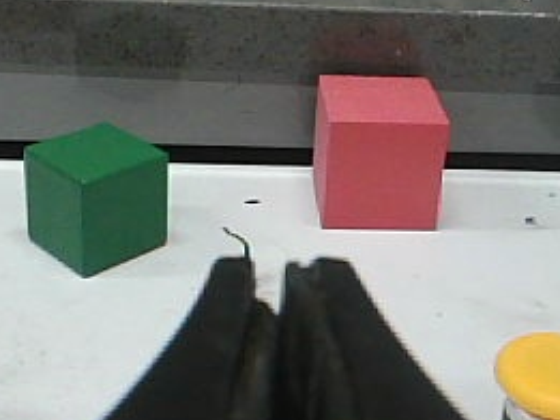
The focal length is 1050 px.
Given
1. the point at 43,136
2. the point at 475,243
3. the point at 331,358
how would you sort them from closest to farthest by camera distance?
the point at 331,358
the point at 475,243
the point at 43,136

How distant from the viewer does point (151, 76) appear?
22.47 inches

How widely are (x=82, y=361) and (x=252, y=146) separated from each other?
20.0 centimetres

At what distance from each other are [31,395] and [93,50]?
0.215 meters

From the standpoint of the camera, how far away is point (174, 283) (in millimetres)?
485

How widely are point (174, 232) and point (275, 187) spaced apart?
2.88 inches

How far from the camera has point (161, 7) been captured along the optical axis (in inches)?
21.62

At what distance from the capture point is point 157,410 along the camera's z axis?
8.8 centimetres

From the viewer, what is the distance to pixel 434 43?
1.854 feet

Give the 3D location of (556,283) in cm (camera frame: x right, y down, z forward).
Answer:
(13.1, 3.4, 50.2)

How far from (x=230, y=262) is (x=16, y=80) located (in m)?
0.471

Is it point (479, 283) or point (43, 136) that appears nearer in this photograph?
point (479, 283)

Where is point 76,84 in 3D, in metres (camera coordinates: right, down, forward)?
(-0.111, -0.069, 0.573)

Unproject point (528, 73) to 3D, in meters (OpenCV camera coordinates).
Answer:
(0.138, -0.075, 0.577)

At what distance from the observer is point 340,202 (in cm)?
52.8

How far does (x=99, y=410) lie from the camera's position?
408mm

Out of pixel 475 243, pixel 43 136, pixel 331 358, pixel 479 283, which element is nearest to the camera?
pixel 331 358

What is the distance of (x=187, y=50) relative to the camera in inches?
22.18

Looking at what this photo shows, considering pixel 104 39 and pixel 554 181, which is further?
pixel 554 181

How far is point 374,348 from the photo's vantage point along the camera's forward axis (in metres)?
0.100

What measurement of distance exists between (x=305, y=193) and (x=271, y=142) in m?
0.045

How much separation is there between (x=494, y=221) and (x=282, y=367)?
1.478ft

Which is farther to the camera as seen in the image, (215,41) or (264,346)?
(215,41)
